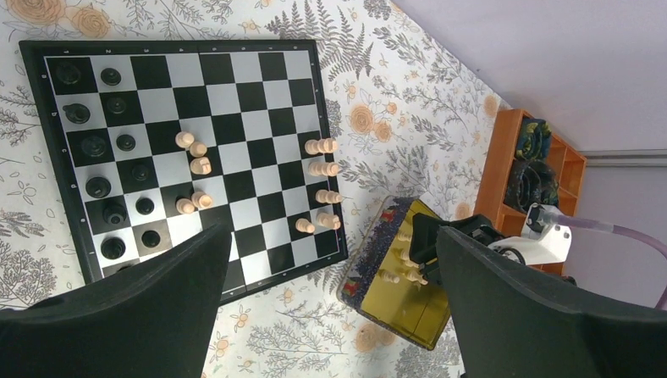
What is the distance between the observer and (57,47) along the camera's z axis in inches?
12.37

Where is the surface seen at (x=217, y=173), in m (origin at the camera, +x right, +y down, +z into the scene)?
(-0.123, -0.017, 0.389)

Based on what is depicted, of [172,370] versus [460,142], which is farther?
[460,142]

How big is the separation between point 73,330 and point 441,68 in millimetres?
604

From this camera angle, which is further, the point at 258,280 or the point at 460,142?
the point at 460,142

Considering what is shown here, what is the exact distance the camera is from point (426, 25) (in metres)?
0.553

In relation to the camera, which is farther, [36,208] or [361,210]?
[361,210]

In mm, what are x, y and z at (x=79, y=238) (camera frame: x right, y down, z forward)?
(-229, 45, 329)

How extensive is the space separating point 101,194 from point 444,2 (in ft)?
1.559

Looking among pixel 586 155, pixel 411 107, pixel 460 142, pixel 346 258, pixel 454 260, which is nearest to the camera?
pixel 454 260

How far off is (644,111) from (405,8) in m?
0.427

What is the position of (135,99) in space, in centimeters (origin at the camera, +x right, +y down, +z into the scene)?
(-18.7, -8.5, 34.6)

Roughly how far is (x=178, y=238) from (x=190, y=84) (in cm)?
15.7

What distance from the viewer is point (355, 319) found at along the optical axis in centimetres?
51.9

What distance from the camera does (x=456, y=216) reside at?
62.1cm

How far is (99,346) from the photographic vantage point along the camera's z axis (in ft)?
0.226

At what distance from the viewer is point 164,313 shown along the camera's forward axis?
0.094 meters

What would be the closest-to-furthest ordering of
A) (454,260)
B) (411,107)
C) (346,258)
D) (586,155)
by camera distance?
1. (454,260)
2. (346,258)
3. (411,107)
4. (586,155)

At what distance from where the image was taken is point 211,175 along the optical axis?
0.387 metres

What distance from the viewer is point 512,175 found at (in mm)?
609

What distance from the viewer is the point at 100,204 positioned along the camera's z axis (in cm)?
33.6

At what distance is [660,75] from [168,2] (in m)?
0.633

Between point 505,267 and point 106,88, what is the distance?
0.365 metres
